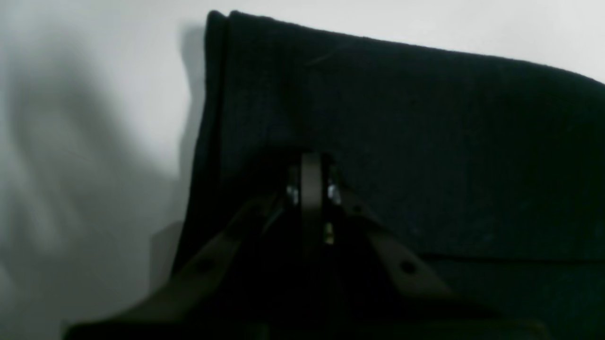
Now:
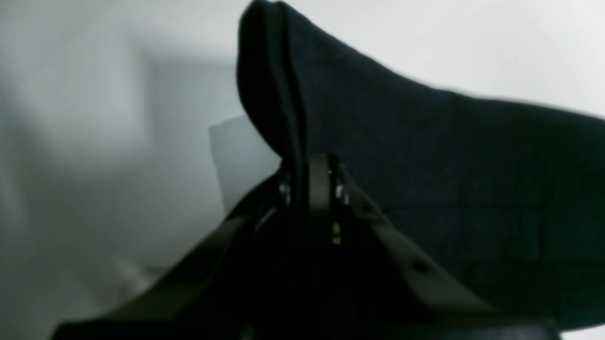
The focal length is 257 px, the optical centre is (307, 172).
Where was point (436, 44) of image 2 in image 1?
out of view
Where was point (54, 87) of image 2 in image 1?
out of view
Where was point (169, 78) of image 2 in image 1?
out of view
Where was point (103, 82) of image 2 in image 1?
out of view
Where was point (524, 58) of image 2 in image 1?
out of view
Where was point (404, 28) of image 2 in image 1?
out of view
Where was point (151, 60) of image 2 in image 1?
out of view
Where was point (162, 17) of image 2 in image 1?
out of view
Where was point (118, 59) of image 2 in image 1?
out of view
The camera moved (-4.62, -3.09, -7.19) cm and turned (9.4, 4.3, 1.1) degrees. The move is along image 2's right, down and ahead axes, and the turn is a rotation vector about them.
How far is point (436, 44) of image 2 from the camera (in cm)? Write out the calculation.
Match in image 1: out of view, so can't triangulate
Estimated depth ≈ 21.1 cm
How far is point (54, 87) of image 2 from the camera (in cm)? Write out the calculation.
Match in image 1: out of view, so can't triangulate
Estimated depth ≈ 19.4 cm
